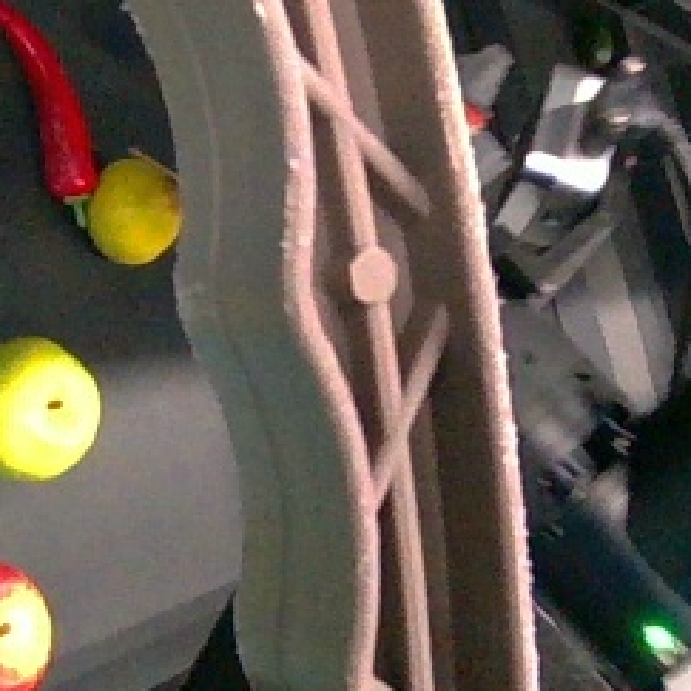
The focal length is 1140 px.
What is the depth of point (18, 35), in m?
0.71
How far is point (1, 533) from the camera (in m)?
0.62
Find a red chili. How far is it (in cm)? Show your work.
Pixel: (72, 174)
Endpoints: (8, 3), (84, 196)
Span in the image = √((84 - 8)² + (196 - 3)²) = 207 px
True span ≈ 13.0 cm
Depth = focal length · true span / span in the image = 1140 · 13.0 / 207 = 71.6 cm
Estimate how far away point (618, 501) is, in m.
0.27
